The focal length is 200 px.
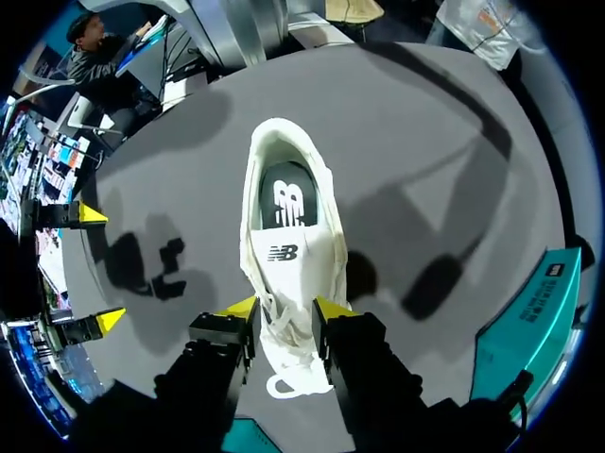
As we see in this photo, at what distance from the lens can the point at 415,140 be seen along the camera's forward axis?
0.803ft

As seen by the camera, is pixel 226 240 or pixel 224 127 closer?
pixel 226 240

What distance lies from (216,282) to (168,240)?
10.5cm

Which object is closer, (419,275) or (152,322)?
(419,275)

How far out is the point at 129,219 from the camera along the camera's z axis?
0.919 ft

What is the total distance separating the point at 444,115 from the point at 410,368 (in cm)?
42.5

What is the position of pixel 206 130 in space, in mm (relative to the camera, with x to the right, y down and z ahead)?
(-149, -159, 282)

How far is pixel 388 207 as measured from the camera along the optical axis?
239 mm

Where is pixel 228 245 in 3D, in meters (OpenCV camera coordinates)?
(-0.090, 0.026, 0.255)

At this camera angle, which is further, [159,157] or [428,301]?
[159,157]

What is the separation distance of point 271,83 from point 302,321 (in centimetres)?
35.3

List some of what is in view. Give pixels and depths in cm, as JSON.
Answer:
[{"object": "dark insole", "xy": [288, 189], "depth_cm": 20.6}]

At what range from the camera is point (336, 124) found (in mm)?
260

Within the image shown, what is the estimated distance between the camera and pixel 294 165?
0.202 metres

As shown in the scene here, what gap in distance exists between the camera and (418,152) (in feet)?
0.796

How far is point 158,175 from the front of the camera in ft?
0.928

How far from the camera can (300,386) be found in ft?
0.519

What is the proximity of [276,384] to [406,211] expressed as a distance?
0.305 meters
